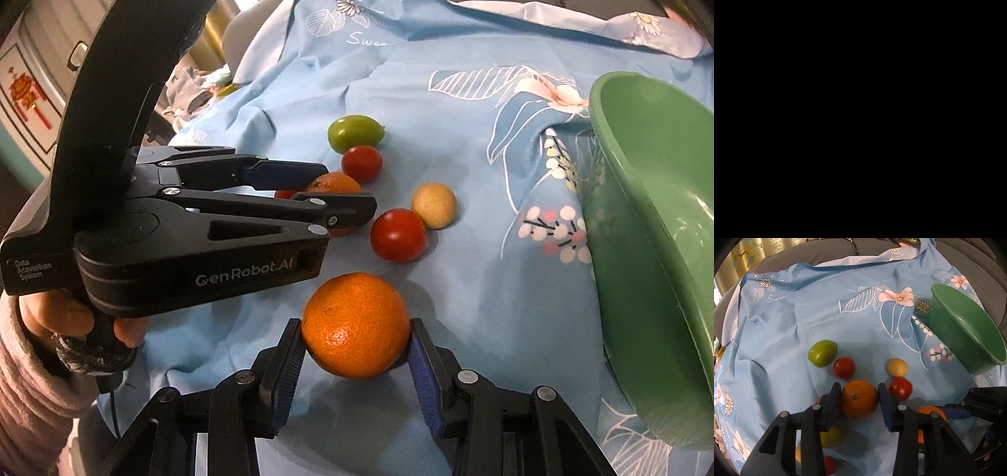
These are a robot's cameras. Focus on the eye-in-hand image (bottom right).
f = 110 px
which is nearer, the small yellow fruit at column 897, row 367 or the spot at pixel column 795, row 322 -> the small yellow fruit at column 897, row 367
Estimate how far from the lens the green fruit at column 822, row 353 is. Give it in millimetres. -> 137 mm
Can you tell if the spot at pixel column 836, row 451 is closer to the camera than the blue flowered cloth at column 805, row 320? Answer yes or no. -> yes
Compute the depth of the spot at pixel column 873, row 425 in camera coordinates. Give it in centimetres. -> 11.4 cm
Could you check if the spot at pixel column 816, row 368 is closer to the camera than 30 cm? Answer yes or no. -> yes
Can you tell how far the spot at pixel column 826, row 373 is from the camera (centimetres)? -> 15.1 cm
